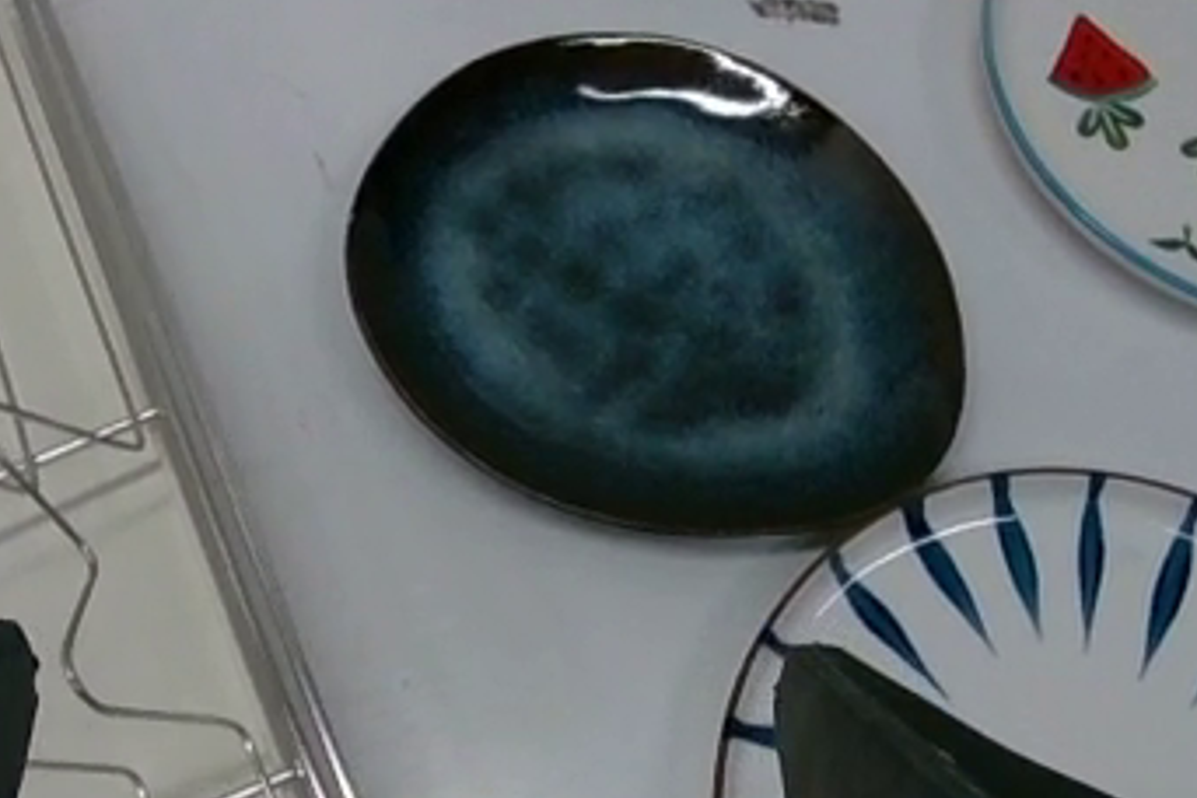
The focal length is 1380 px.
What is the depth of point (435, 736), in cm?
39.8
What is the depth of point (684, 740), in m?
0.393
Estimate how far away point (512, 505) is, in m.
0.421
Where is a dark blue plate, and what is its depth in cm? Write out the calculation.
Location: (656, 278)
Edges: (351, 285), (953, 285)
Size in pixels = 953 - 351 = 602 px
Real size: about 18.5 cm
Depth = focal length * real size / size in pixels = 1380 * 18.5 / 602 = 42.4 cm
